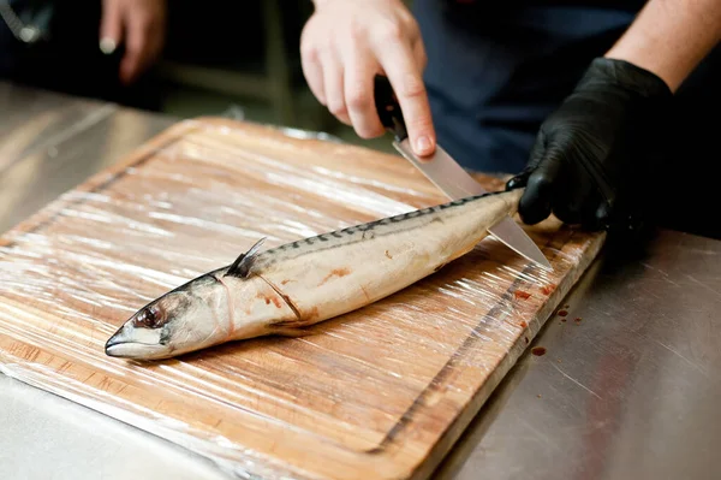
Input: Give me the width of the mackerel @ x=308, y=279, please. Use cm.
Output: 5.4 cm wide.
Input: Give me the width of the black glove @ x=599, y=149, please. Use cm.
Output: 9.3 cm wide.
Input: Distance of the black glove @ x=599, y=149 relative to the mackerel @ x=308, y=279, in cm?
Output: The distance is about 24.8 cm.
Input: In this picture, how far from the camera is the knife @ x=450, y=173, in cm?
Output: 84.9 cm, roughly.
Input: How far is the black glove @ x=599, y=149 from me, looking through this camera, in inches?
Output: It's about 32.8 in away.
